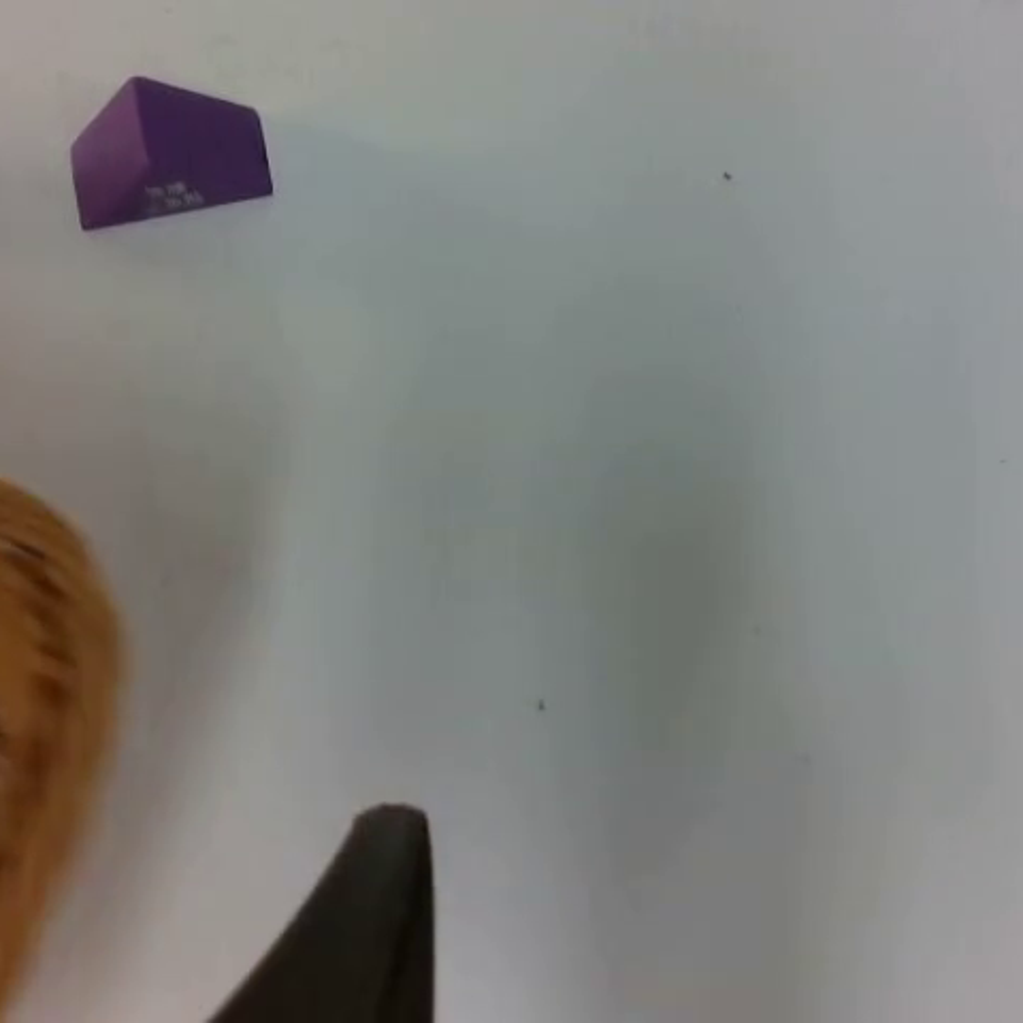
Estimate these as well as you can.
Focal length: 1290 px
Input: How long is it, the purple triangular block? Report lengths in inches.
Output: Approximately 2.3 inches
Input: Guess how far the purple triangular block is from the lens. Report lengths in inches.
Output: Approximately 14.6 inches
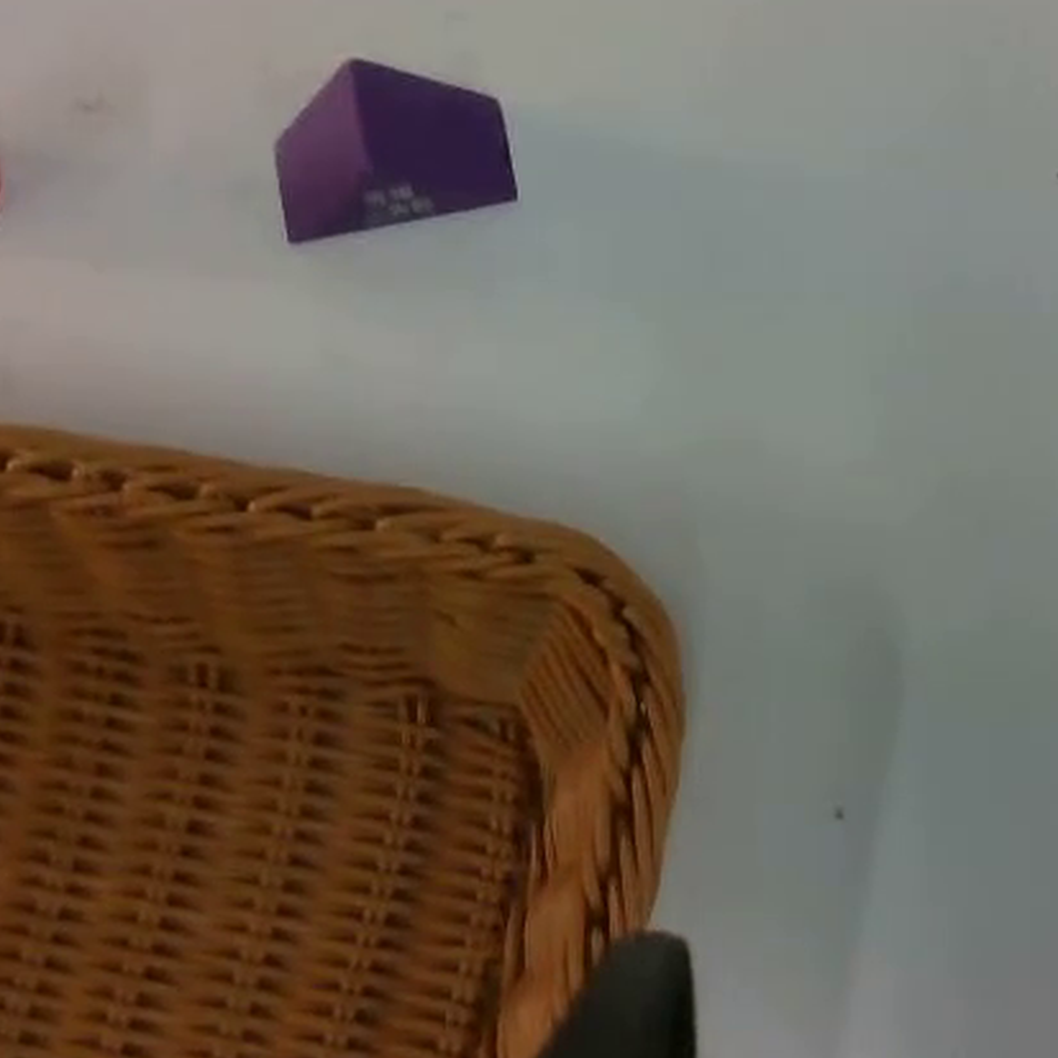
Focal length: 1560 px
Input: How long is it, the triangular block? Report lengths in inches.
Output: Approximately 2.3 inches
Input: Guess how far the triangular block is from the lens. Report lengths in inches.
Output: Approximately 14.6 inches
